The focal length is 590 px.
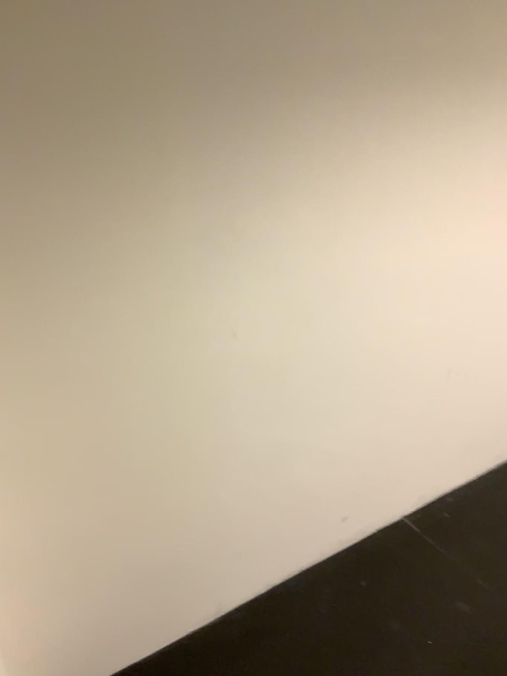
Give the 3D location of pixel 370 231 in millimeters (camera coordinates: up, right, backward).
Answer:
(295, 324, -1638)

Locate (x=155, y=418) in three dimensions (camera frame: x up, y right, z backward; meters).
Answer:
(-0.20, -0.24, -1.46)

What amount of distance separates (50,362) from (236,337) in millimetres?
467

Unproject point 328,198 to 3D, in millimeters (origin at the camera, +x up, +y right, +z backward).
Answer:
(358, 192, -1514)

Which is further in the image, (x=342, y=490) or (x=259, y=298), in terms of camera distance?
(x=342, y=490)

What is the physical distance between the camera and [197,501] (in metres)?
1.65

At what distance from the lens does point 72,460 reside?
1372 millimetres

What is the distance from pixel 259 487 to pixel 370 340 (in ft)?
1.83

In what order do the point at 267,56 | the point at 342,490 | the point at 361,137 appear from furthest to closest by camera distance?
the point at 342,490 > the point at 361,137 > the point at 267,56

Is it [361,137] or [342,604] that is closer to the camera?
[361,137]

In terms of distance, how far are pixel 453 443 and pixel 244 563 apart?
943mm

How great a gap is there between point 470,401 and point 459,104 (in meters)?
1.10

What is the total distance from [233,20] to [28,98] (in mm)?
452

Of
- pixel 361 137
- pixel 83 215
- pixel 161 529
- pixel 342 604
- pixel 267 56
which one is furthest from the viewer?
pixel 342 604

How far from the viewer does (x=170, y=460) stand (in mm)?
1539

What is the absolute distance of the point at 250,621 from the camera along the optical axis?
1824 mm

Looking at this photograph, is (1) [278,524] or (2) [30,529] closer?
(2) [30,529]

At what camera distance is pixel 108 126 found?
1.14 m

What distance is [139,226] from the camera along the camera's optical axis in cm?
125

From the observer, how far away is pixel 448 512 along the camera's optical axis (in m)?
2.21

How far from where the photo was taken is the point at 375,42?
1414mm

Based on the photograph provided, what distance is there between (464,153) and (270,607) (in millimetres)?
1501

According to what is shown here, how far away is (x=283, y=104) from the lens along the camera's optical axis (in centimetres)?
134
